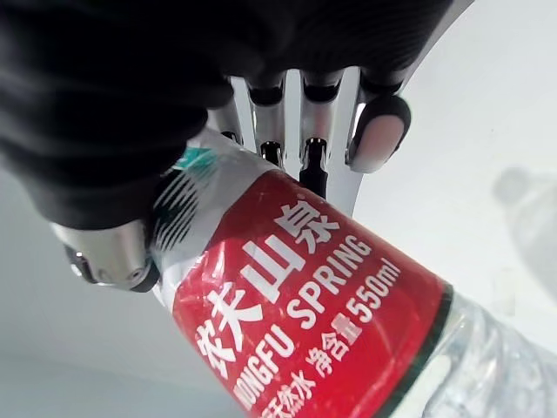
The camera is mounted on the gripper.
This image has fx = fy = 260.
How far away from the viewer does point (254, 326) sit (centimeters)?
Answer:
Looks like 7.0 cm.
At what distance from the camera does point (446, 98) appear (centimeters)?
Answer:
33.5 cm, roughly.
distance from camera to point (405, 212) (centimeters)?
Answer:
38.5 cm.
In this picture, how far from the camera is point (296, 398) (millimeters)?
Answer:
About 65 mm from the camera.
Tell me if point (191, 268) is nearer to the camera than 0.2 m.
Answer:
Yes.
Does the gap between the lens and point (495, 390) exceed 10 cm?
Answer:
No.
